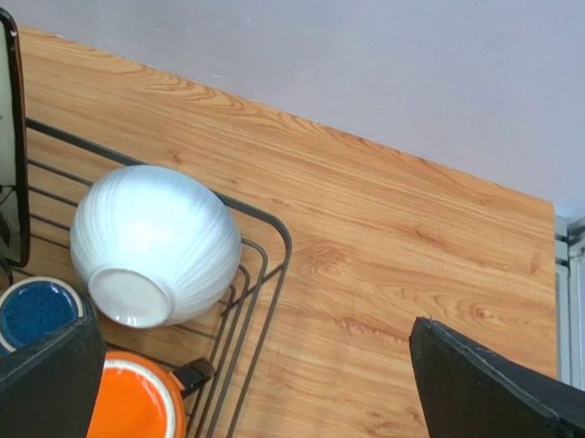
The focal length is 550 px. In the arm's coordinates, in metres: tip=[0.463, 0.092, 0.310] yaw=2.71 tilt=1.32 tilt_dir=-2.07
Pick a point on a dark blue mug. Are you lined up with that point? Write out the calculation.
Dark blue mug: at (33, 315)
Where the gripper would land if it went straight down: (180, 427)
Error right in the image: about -0.090 m
Error up in the image: about 0.061 m
Image right, in the arm's axes = (cos(yaw), sin(yaw)) = (cos(2.71), sin(2.71)) = (-0.908, 0.418)
Image up, in the arm's axes = (-sin(yaw), cos(yaw)) = (-0.418, -0.908)
Move = error right * image right + error up * image up = -0.090 * (-0.908, 0.418) + 0.061 * (-0.418, -0.908) = (0.056, -0.093) m
Target = tip + move = (0.463, 0.092) + (0.056, -0.093) = (0.519, -0.001) m
Length of the move = sqrt(0.056^2 + (-0.093)^2) = 0.109 m
Lined up (within 0.02 m)? 0.109 >= 0.02, so no
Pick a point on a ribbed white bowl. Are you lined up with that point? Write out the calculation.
Ribbed white bowl: at (152, 245)
Where the gripper would land if it went straight down: (180, 427)
Error right in the image: about -0.026 m
Error up in the image: about 0.104 m
Image right, in the arm's axes = (cos(yaw), sin(yaw)) = (cos(2.71), sin(2.71)) = (-0.908, 0.418)
Image up, in the arm's axes = (-sin(yaw), cos(yaw)) = (-0.418, -0.908)
Move = error right * image right + error up * image up = -0.026 * (-0.908, 0.418) + 0.104 * (-0.418, -0.908) = (-0.020, -0.105) m
Target = tip + move = (0.463, 0.092) + (-0.020, -0.105) = (0.443, -0.013) m
Length of the move = sqrt((-0.020)^2 + (-0.105)^2) = 0.107 m
Lined up (within 0.02 m)? 0.107 >= 0.02, so no
